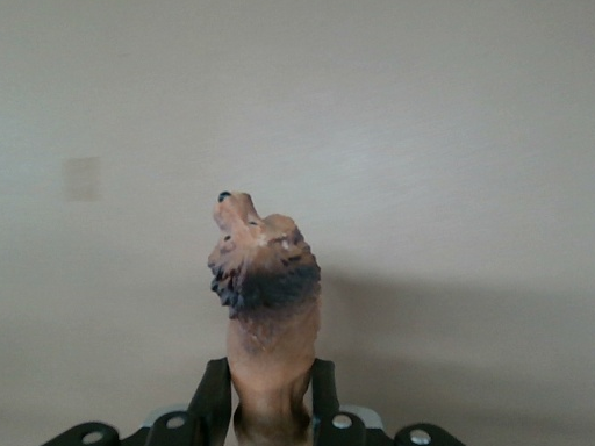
Prompt: I want the one farther from the camera, the spot at column 449, row 98 or the lion statue at column 266, row 295.
Response: spot at column 449, row 98

Prompt: Estimate the distance between the camera and the spot at column 327, row 282. Report lengths in mm. Roughly is fine.
Response: 273

Prompt: What's the depth to the spot at column 523, row 266 (mm)? Roughly is fine.
Response: 256

Prompt: What's the camera depth reading for the spot at column 346, row 200 (mm)? Roughly is fine.
Response: 270

